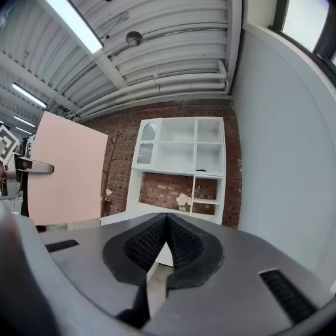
Input: the point at (138, 119) further than 96 centimetres from cam
Output: yes
Input: Pick the farther one: the point at (176, 194) or the point at (201, 170).
Output: the point at (176, 194)
Input: Along the viewing direction, how far away is the point at (216, 132), in cm?
Output: ~115.9 centimetres
Input: Is the point at (176, 93) further away from the camera than the point at (196, 202)?
Output: yes
Input: What depth would a depth sensor at the camera report for the point at (188, 243), in cm?
Output: ~6.9 centimetres
